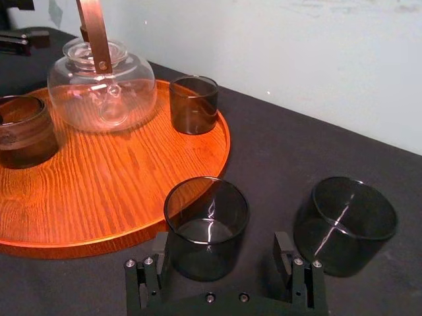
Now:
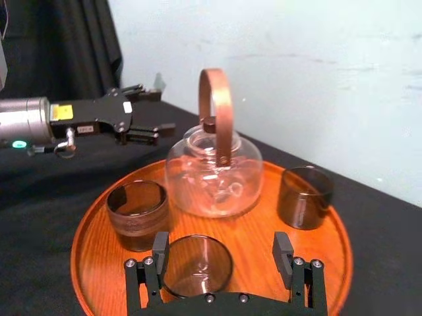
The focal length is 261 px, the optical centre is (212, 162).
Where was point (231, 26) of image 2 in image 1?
out of view
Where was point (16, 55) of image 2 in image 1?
out of view
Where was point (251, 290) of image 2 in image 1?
[139, 184]
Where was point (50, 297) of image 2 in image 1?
out of view
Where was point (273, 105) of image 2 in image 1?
[173, 25]
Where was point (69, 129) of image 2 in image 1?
out of view
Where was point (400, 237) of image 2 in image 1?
[275, 134]
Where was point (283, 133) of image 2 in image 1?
[186, 56]
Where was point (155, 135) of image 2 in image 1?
[24, 41]
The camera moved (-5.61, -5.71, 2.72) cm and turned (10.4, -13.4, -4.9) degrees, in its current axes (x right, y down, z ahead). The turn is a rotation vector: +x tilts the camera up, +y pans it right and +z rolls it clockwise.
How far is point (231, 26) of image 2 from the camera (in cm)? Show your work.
Same point in image 1: out of view, so can't triangulate
Depth by eye ≈ 52.6 cm
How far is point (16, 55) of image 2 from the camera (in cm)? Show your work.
Same point in image 1: out of view, so can't triangulate
Depth by eye ≈ 79.8 cm
